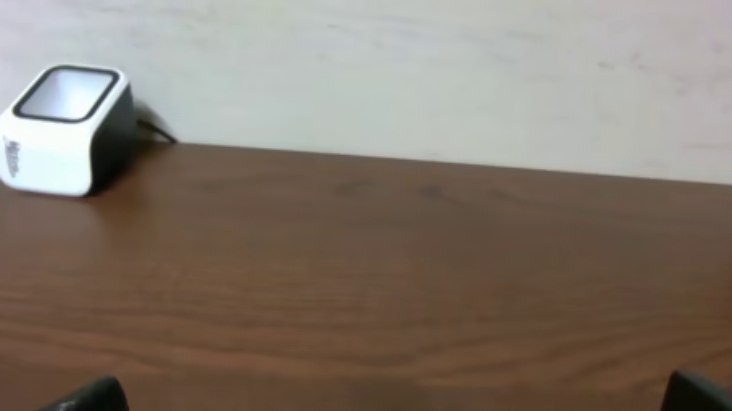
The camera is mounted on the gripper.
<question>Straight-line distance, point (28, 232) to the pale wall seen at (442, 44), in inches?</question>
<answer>16.2 inches.</answer>
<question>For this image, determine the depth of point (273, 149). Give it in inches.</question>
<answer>23.5 inches.</answer>
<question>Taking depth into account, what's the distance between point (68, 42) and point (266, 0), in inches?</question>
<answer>8.3 inches.</answer>
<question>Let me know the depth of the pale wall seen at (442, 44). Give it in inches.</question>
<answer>21.3 inches.</answer>
